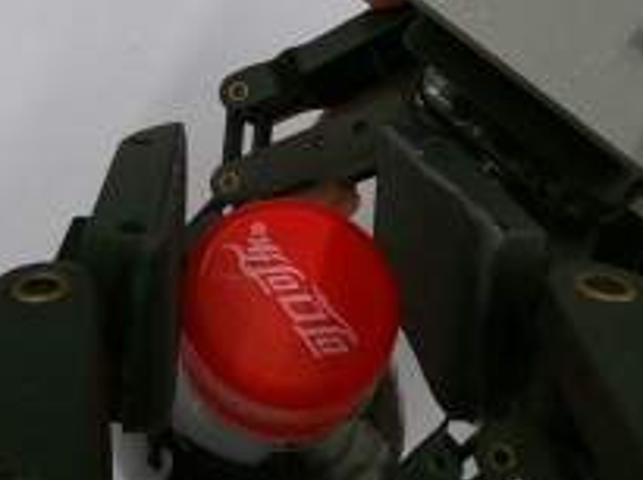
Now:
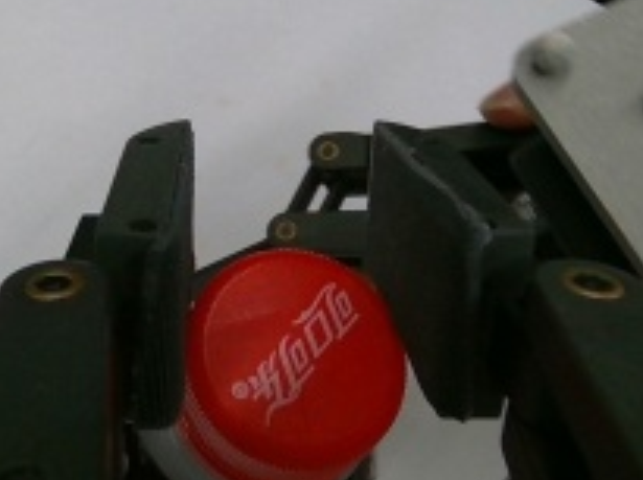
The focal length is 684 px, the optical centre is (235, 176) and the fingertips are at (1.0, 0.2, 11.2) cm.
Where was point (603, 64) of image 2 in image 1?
out of view
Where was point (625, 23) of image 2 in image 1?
out of view
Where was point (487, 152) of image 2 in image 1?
[384, 36]
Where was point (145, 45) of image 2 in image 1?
[38, 18]
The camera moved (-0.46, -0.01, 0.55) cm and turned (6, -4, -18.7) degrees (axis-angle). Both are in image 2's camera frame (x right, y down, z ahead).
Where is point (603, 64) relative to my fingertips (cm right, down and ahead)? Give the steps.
Same point in image 1: out of view, so can't triangulate
Depth ≈ 11.9 cm
Right of the camera = (x - centre x) · depth / focal length = (603 - 235) · 11.9 / 684 = 6.4 cm
Down from the camera = (y - centre y) · depth / focal length = (64 - 176) · 11.9 / 684 = -1.9 cm
From the fingertips = (right, down, depth) - fingertips = (6.4, -1.9, 11.9) - (1.0, 0.2, 11.2) = (5.4, -2.1, 0.7) cm
Would closing now pinch that exact spot? no
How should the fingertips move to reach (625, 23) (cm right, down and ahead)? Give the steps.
Same point in image 1: out of view, so can't triangulate
Depth ≈ 12.0 cm
Right of the camera = (x - centre x) · depth / focal length = (625 - 235) · 12.0 / 684 = 6.8 cm
Down from the camera = (y - centre y) · depth / focal length = (23 - 176) · 12.0 / 684 = -2.7 cm
From the fingertips = (right, down, depth) - fingertips = (6.8, -2.7, 12.0) - (1.0, 0.2, 11.2) = (5.8, -2.9, 0.8) cm
Would closing now pinch that exact spot? no
